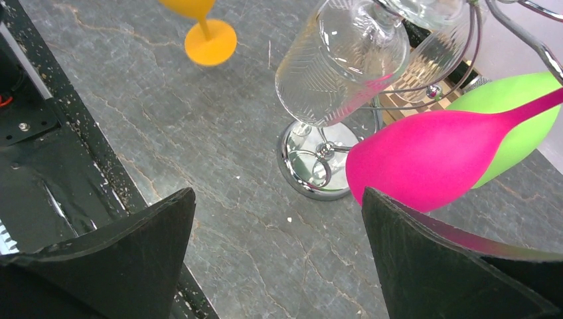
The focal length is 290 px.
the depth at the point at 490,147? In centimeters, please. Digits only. 18.6
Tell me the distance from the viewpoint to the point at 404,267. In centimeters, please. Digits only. 9.9
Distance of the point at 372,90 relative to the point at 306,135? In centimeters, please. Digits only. 29.1
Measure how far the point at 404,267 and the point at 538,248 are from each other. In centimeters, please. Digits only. 60.1
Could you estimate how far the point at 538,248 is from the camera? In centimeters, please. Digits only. 51.0
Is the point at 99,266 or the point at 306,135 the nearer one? point at 99,266
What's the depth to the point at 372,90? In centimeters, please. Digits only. 17.7
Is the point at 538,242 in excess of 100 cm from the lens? no
